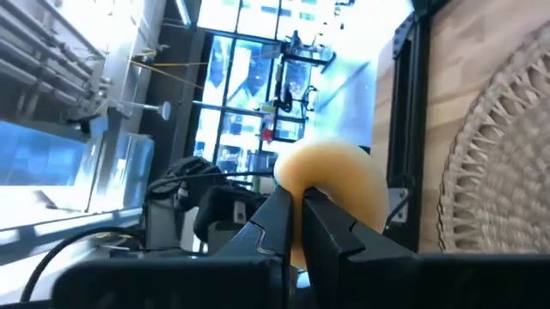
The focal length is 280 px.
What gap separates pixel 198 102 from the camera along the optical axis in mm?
4134

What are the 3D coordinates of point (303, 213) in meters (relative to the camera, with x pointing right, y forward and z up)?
(0.010, 0.092, -0.020)

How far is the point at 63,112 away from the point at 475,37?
3286mm

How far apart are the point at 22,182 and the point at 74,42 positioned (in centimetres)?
147.7

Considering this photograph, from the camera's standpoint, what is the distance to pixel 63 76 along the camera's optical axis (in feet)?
8.617

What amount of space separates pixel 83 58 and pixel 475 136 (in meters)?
3.511

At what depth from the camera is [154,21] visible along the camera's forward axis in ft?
13.816

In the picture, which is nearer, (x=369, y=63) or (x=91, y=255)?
(x=369, y=63)

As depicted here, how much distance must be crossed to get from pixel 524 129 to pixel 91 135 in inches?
128.73

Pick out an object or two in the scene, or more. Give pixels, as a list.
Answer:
- donut (331,193)

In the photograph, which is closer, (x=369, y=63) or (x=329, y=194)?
(x=329, y=194)

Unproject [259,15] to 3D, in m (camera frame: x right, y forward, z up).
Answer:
(-0.226, 4.393, 2.164)

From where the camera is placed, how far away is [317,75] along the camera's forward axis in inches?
171.34

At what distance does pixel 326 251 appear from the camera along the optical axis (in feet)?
0.228

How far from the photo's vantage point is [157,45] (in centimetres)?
424.4

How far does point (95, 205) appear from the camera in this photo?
9.913 ft

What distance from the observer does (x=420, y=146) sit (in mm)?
422

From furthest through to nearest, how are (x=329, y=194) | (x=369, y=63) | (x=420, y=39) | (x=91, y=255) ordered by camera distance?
(x=91, y=255) > (x=369, y=63) > (x=420, y=39) > (x=329, y=194)
